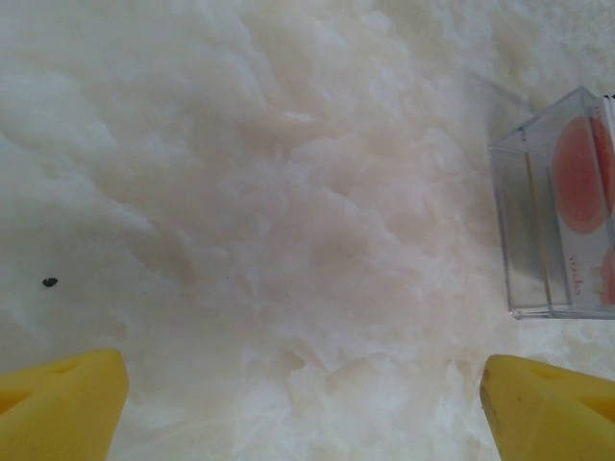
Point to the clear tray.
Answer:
[557, 211]

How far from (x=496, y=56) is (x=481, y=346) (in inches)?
7.56

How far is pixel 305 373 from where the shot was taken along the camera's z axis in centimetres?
15.4

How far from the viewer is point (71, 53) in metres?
0.14

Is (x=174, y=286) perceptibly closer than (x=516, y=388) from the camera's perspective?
No

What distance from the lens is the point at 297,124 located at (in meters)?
0.17

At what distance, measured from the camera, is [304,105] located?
0.18 meters

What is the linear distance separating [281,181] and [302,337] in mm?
67

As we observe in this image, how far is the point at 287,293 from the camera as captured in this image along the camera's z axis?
0.16 m

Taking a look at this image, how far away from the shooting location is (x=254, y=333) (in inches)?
5.85

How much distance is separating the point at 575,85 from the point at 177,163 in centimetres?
31.2

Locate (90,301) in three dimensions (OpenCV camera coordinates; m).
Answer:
(-0.071, 0.023, 0.127)

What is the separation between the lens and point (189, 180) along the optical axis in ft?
0.49

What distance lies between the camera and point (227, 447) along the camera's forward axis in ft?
0.45

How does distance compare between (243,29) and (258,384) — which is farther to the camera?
(243,29)

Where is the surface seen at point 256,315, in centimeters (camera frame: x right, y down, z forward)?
(-1.8, 3.2, 15.0)

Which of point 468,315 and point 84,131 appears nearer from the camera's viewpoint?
point 84,131

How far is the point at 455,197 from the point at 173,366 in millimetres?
168
